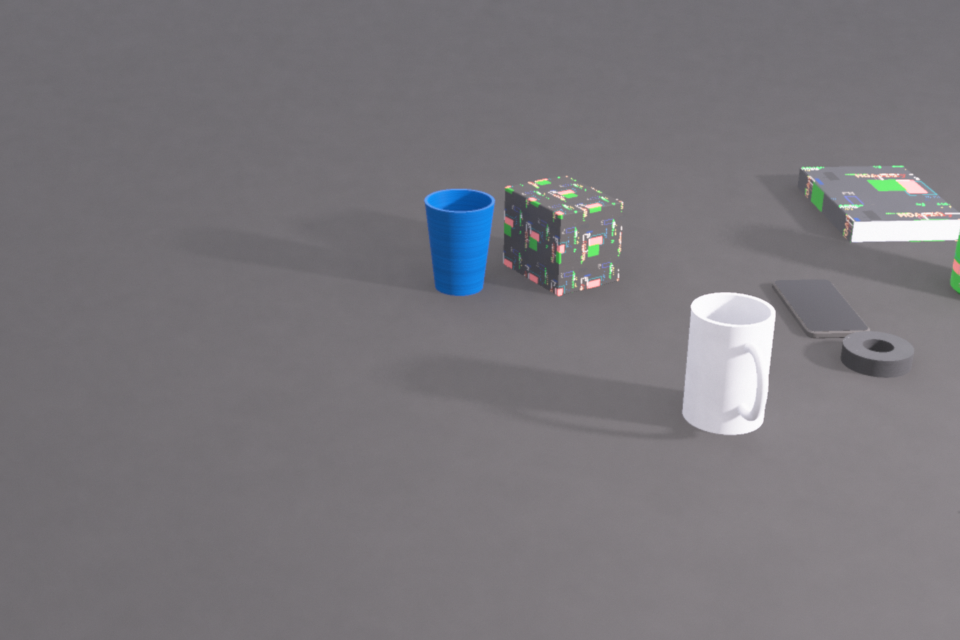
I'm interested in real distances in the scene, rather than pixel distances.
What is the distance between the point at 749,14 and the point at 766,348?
1.92 m

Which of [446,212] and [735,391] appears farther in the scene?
[446,212]

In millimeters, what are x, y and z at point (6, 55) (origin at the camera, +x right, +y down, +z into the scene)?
(-895, -500, 2558)

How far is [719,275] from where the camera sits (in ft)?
5.30

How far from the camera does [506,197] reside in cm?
160.1

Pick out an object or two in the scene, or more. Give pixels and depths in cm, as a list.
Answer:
- cup (459,238): 151.1 cm
- mug (728,363): 123.3 cm

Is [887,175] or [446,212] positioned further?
[887,175]

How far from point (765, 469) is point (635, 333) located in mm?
296

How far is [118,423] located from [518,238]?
1.780ft

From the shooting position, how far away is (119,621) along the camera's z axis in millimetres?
994

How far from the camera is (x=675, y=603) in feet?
3.36

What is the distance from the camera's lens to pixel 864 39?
2.78 meters

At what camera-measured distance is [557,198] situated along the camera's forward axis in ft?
5.13

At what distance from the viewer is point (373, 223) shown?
176.1 centimetres

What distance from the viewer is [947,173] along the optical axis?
1985 mm

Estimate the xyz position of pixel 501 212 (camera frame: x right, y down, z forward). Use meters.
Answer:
(0.029, -0.144, 1.806)

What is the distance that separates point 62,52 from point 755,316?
1.76 meters

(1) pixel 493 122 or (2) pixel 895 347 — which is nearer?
(2) pixel 895 347
